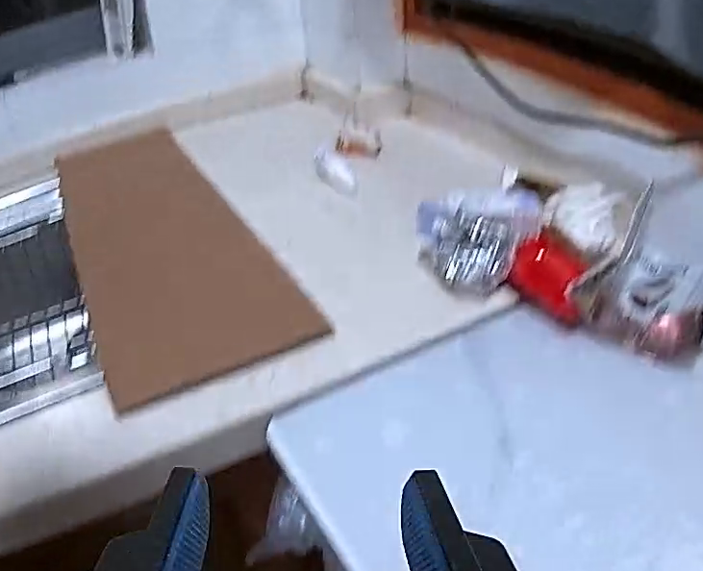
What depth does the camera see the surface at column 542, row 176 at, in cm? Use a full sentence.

The surface at column 542, row 176 has a depth from the camera of 62.9 cm.

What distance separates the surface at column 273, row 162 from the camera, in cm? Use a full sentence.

The depth at the surface at column 273, row 162 is 70.9 cm.

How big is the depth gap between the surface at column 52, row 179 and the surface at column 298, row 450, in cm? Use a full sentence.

Behind the surface at column 298, row 450, at a greater camera distance, sits the surface at column 52, row 179, by 37.5 cm.

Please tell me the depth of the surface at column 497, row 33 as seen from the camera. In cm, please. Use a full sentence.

Measured from the camera, the surface at column 497, row 33 is 60.4 cm away.

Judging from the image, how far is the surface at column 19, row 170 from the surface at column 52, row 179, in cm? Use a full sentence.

A string stretched from the surface at column 19, row 170 to the surface at column 52, row 179 would measure 6.3 cm.

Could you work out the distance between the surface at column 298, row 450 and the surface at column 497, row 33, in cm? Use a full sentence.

Measured point to point, the surface at column 298, row 450 and the surface at column 497, row 33 are 49.1 cm apart.

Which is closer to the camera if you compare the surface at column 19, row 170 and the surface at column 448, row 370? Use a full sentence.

In the depth comparison of the surface at column 19, row 170 and the surface at column 448, row 370, the closer one is the surface at column 448, row 370.

